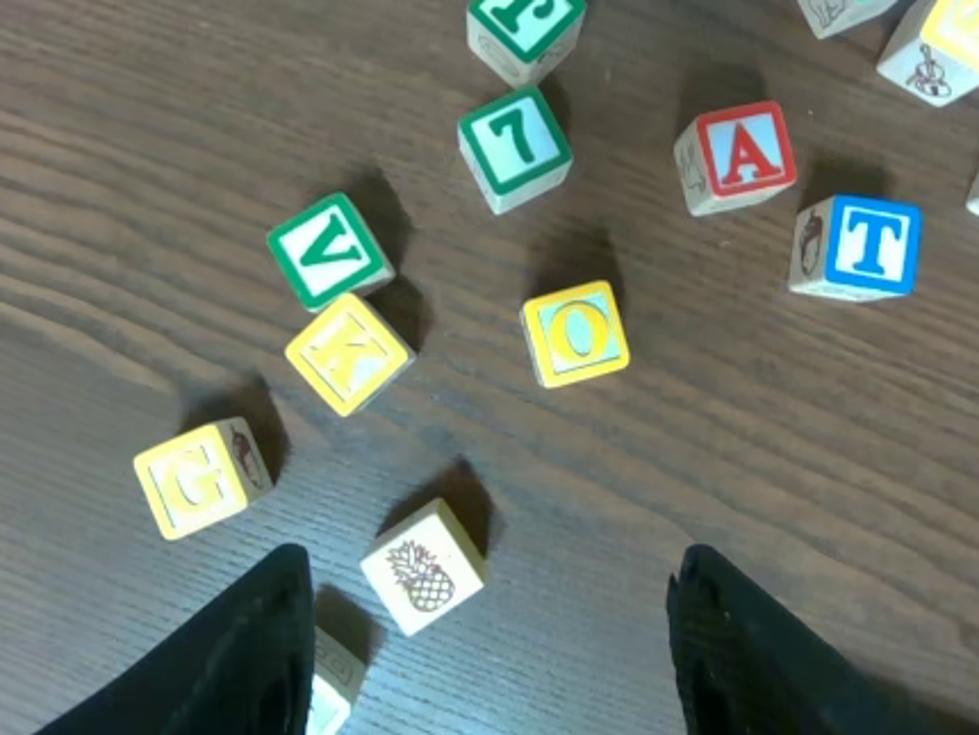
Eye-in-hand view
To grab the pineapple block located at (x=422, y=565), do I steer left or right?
Left, no doubt.

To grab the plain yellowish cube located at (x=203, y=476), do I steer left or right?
Left, no doubt.

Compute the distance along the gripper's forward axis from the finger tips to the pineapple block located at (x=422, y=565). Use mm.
Roughly 109 mm.

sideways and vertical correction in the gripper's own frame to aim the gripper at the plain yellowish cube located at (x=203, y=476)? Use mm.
It's 91 mm left and 77 mm down in the gripper's frame.

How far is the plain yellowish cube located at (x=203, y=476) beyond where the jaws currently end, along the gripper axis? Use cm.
12.3 cm from the fingertips.

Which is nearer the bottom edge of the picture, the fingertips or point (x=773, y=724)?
Point (x=773, y=724) is nearer the bottom of the picture than the fingertips.

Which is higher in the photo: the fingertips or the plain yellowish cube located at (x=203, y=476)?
The plain yellowish cube located at (x=203, y=476) is higher in the photo.

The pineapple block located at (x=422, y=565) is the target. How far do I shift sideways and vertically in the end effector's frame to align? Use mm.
The alignment correction needed for the pineapple block located at (x=422, y=565) in the tool frame is 20 mm left and 102 mm down.

